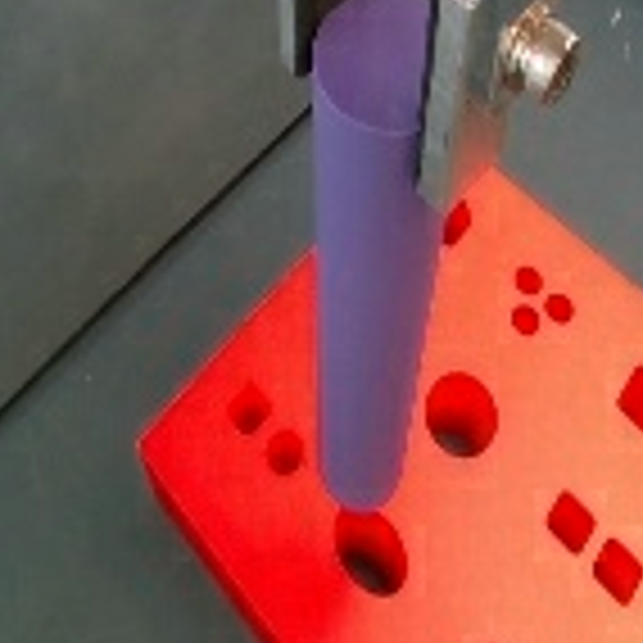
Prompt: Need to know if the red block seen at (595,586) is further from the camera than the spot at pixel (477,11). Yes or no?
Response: Yes

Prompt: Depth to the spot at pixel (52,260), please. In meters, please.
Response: 0.410m

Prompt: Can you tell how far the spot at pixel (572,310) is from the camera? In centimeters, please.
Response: 37.8cm

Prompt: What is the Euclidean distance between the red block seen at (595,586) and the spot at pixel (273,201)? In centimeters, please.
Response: 26.2cm

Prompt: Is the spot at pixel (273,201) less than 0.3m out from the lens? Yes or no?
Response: No

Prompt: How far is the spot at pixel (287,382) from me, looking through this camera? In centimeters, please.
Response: 36.1cm

